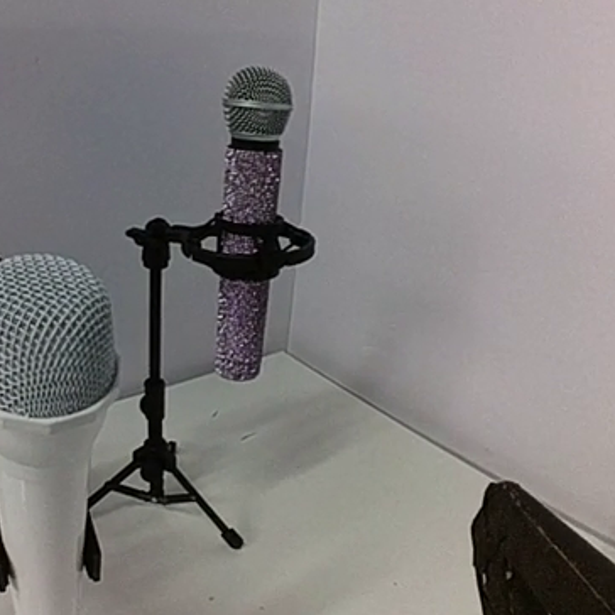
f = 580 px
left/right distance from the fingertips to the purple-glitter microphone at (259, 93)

Right 0.021 m.

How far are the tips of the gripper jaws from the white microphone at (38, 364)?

0.075 m.

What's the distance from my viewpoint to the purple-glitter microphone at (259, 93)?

0.394 m.

